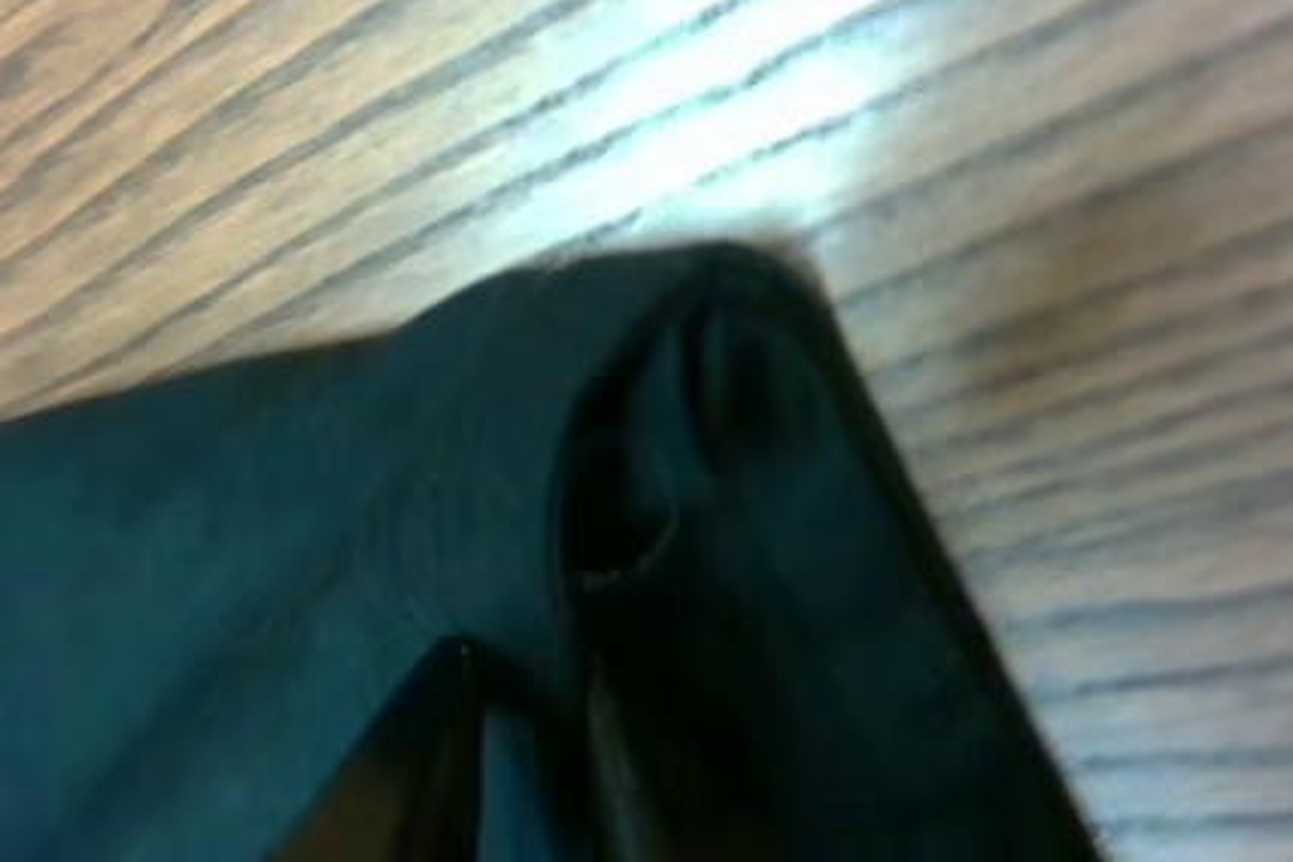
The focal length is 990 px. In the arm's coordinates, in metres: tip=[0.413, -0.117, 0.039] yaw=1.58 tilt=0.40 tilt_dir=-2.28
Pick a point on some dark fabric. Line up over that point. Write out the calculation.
Dark fabric: pixel (19, 669)
Spot straight below the gripper: (618, 545)
Gap right in the image ~ -0.112 m
Gap up in the image ~ -0.041 m
Image right, in the arm's axes = (cos(yaw), sin(yaw)) = (cos(1.58), sin(1.58)) = (-0.009, 1.000)
Image up, in the arm's axes = (-sin(yaw), cos(yaw)) = (-1.000, -0.009)
Move = gap right * image right + gap up * image up = -0.112 * (-0.009, 1.000) + (-0.041) * (-1.000, -0.009) = (0.042, -0.112) m
New position = tip + move = (0.413, -0.117) + (0.042, -0.112) = (0.455, -0.229) m
Distance to move = sqrt(0.042**2 + (-0.112)**2) = 0.120 m
Lined up before the move (within 0.02 m)? 0.120 >= 0.02, so no
